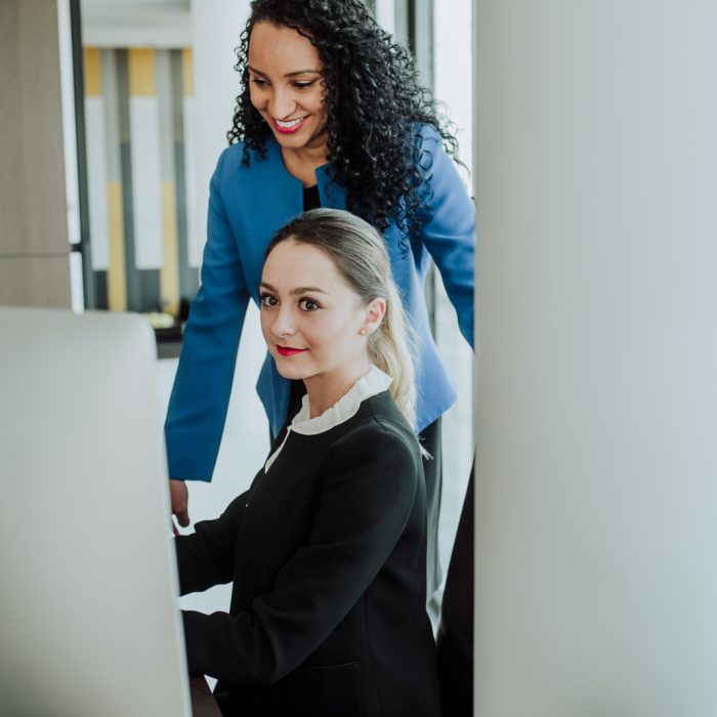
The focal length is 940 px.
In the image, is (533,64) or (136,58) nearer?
(533,64)

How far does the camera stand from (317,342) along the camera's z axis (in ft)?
3.91

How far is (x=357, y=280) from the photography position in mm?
1233

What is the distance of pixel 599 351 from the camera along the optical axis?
0.54m

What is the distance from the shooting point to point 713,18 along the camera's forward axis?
19.8 inches

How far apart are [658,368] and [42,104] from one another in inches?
99.0

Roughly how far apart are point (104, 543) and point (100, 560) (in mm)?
13

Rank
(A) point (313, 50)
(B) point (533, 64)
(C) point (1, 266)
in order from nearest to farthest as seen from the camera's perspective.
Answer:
1. (B) point (533, 64)
2. (A) point (313, 50)
3. (C) point (1, 266)

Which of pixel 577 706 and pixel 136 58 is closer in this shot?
pixel 577 706

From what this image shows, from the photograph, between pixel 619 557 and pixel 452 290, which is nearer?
pixel 619 557

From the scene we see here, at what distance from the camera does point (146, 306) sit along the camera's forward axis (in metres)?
7.79

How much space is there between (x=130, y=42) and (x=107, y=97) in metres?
0.47

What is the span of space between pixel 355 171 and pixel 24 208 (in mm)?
1637

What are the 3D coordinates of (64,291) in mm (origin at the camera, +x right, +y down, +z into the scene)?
(-874, -199, 2781)

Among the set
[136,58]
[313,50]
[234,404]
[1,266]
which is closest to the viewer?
[313,50]

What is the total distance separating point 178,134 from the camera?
764 centimetres

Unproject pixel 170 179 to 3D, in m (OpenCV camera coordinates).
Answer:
(-1.53, -1.46, 7.64)

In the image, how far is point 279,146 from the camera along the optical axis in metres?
1.53

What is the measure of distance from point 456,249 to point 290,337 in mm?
367

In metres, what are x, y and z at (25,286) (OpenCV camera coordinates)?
(-0.98, -0.21, 2.74)

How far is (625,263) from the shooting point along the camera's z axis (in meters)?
0.53

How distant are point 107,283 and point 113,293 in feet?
0.32

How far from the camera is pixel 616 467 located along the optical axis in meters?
0.55
